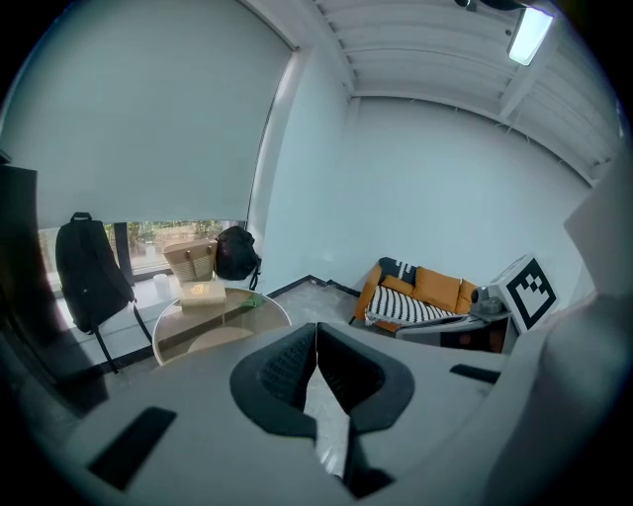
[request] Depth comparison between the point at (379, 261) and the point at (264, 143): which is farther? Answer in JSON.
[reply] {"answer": "point at (379, 261)"}
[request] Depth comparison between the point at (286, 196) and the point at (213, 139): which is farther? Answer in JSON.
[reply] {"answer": "point at (286, 196)"}
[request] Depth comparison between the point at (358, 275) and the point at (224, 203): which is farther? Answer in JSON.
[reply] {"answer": "point at (358, 275)"}
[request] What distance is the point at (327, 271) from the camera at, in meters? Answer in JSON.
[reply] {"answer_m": 2.15}
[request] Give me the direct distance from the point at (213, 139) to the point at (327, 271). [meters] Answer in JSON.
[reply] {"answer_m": 1.95}
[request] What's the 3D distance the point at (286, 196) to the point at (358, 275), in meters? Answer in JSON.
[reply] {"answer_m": 1.38}
